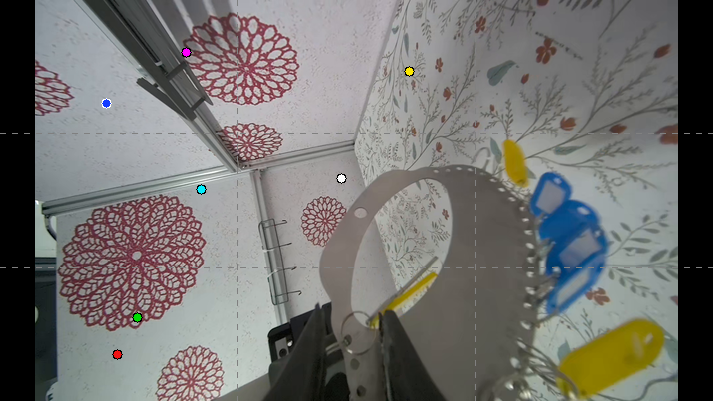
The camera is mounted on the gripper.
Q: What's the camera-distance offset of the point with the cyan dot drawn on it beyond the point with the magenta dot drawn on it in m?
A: 0.371 meters.
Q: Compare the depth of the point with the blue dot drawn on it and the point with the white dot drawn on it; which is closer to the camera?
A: The point with the blue dot drawn on it.
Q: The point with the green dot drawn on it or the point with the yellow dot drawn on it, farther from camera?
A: The point with the green dot drawn on it.
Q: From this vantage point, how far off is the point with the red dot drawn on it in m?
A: 0.617 meters.
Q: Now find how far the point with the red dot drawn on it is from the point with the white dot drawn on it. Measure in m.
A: 0.801 meters.
